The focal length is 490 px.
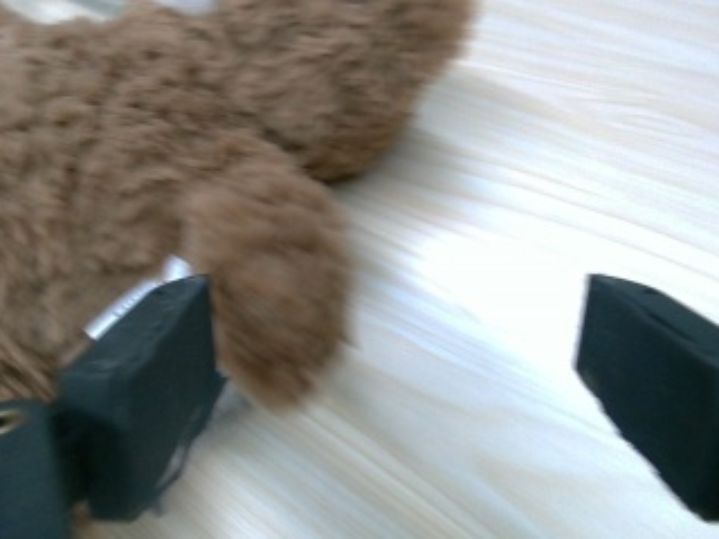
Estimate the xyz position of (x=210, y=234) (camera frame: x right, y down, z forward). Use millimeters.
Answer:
(-41, -10, 134)

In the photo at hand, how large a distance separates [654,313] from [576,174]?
0.170 m

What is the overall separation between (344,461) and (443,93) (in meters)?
0.199

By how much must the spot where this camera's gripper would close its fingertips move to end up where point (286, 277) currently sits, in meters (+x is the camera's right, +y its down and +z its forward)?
(-0.027, -0.004, 0.020)

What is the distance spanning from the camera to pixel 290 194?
0.473 ft

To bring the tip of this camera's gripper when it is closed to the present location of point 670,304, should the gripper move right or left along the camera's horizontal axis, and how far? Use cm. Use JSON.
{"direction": "right", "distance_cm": 4.4}

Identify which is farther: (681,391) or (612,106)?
(612,106)

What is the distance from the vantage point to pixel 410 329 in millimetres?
198

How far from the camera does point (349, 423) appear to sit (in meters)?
0.181

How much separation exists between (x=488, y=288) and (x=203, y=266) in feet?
0.392

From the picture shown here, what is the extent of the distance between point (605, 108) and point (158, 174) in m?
0.218

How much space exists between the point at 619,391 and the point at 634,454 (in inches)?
4.01

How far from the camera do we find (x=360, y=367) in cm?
19.2

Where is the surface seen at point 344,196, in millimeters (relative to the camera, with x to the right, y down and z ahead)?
(-7, -36, 239)

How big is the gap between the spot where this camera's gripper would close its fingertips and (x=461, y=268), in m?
0.104

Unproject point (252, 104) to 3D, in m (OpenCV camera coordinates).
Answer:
(-0.039, -0.060, 0.177)

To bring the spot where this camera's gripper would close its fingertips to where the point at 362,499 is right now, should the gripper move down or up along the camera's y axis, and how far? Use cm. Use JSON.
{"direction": "down", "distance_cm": 7.2}

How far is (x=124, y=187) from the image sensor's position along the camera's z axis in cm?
16.4

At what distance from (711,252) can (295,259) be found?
174mm

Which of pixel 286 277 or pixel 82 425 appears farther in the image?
pixel 286 277

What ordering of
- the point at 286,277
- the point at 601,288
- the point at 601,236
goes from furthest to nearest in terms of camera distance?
the point at 601,236
the point at 286,277
the point at 601,288

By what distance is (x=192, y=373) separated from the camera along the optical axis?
0.079m

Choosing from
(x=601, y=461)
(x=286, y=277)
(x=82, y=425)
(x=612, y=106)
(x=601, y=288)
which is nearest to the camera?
(x=82, y=425)

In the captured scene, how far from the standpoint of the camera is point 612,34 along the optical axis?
28.0 centimetres

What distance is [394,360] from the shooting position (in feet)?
0.629

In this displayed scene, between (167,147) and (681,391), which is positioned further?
(167,147)

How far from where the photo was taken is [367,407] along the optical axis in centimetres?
18.3
